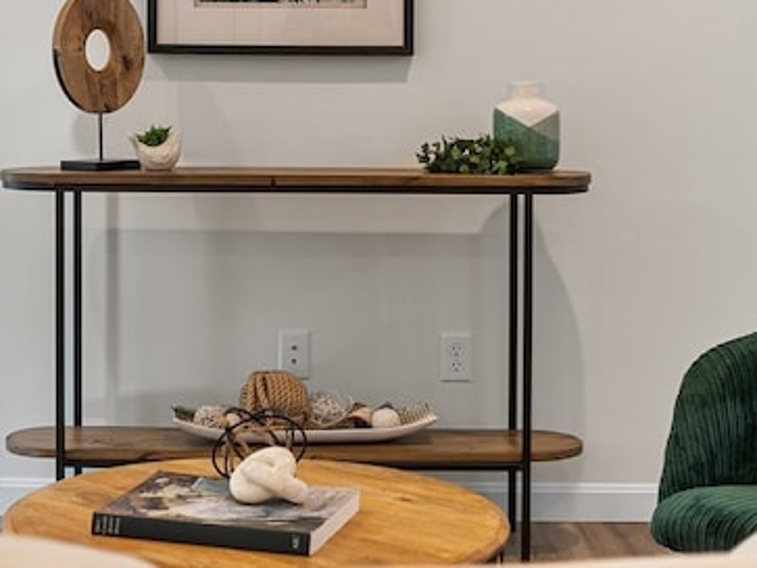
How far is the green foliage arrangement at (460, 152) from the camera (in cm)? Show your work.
Endpoints: (415, 154), (516, 154)
Real span ≈ 22.9 cm
Span in pixels = 516 − 415 = 101 px
Focal length ≈ 1480 px
Depth = focal length × real span / span in pixels = 1480 × 22.9 / 101 = 335.6 cm
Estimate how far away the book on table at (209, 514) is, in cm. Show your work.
Endpoints: (99, 507), (343, 528)
Real span ≈ 34.9 cm
Span in pixels = √((343 − 99)² + (528 − 507)²) = 245 px
Depth = focal length × real span / span in pixels = 1480 × 34.9 / 245 = 210.8 cm
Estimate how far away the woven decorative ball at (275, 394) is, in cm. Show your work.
Endpoints: (241, 387), (311, 408)
Real span ≈ 16.6 cm
Span in pixels = √((311 − 241)² + (408 − 387)²) = 73 px
Depth = focal length × real span / span in pixels = 1480 × 16.6 / 73 = 336.5 cm
